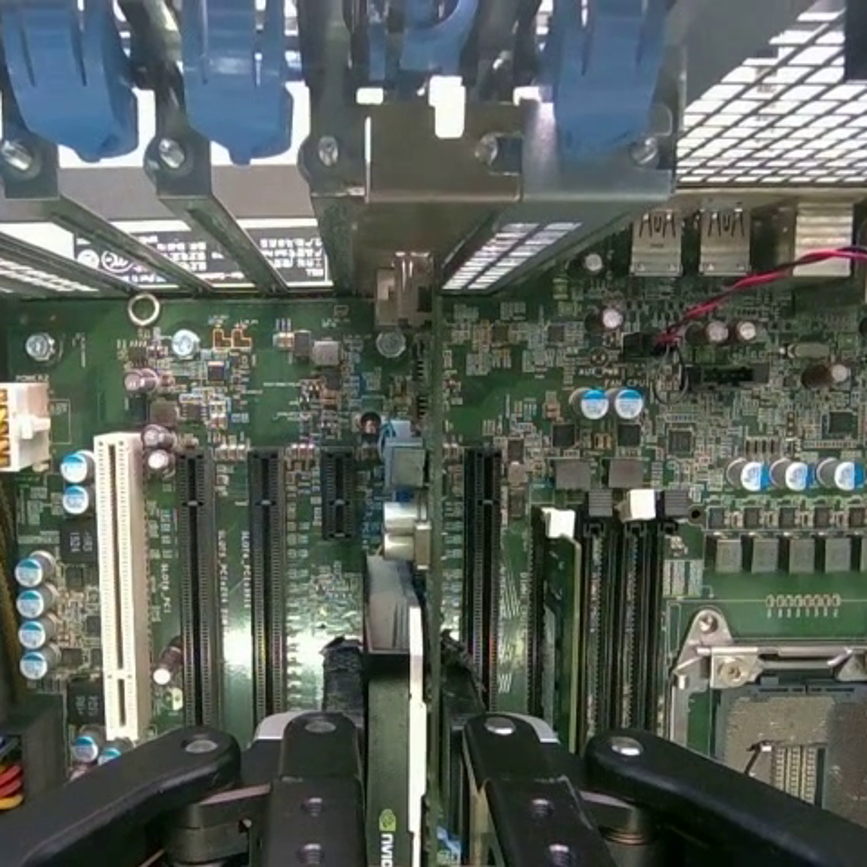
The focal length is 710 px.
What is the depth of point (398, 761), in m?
0.135
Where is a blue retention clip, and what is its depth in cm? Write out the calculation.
Location: (65, 74)
Edges: (13, 89), (128, 64)
Apparent span = √((128 - 13)² + (89 - 64)²) = 118 px
Physical span ≈ 1.3 cm
Depth = focal length × physical span / apparent span = 710 × 1.3 / 118 = 7.8 cm
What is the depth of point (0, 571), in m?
0.202
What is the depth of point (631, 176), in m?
0.092
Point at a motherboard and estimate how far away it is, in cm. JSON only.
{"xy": [264, 380], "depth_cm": 20.3}
